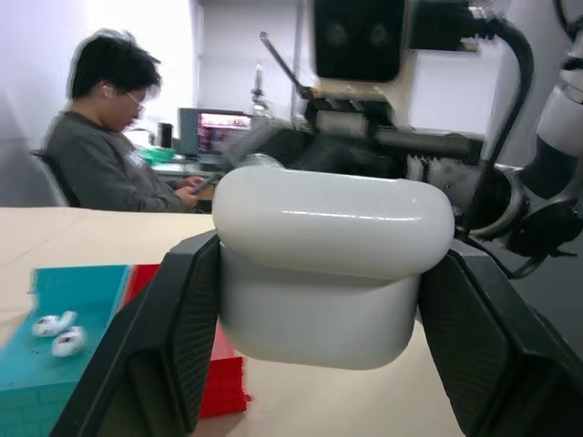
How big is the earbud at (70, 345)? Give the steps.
Physical size: about 1.8 cm
Endpoints: (62, 334), (75, 353)
Size in pixels = sqrt((75 - 62)^2 + (353 - 334)^2) = 23 px
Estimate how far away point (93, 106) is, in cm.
97.9
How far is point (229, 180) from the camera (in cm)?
8.1
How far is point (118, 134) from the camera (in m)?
1.061
